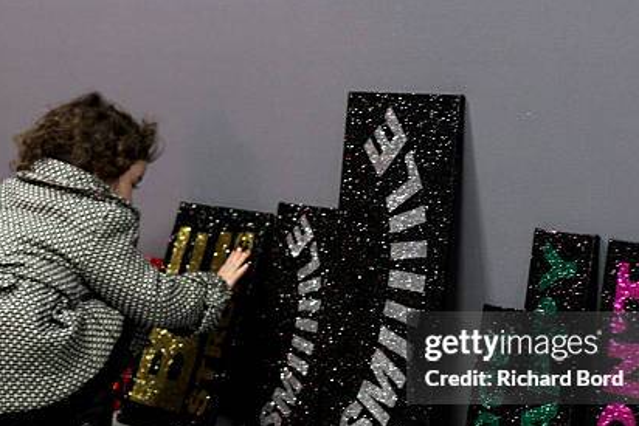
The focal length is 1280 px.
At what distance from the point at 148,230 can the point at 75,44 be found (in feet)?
1.89

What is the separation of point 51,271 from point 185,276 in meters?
0.33

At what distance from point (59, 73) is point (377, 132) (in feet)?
3.99

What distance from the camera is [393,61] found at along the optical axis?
2.94 metres

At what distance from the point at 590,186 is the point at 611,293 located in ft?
0.75

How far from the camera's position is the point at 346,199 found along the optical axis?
297 centimetres

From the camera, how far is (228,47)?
328 centimetres

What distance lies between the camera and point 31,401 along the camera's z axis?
279 cm

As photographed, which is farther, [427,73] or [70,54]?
[70,54]

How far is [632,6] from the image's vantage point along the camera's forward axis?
2546 millimetres

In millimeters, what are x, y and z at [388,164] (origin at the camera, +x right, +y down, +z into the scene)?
(156, -109, 2909)

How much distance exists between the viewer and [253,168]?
10.7ft

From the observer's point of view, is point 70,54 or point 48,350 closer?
point 48,350

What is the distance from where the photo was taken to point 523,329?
272 centimetres

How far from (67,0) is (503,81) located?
148 centimetres

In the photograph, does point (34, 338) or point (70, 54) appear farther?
point (70, 54)

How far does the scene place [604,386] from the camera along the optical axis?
102 inches

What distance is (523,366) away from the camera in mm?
2700

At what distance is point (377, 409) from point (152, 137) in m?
0.83

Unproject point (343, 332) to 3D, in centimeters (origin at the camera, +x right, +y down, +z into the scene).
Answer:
(6, 28, 296)

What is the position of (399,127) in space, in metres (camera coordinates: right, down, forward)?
(0.18, -0.19, 2.89)
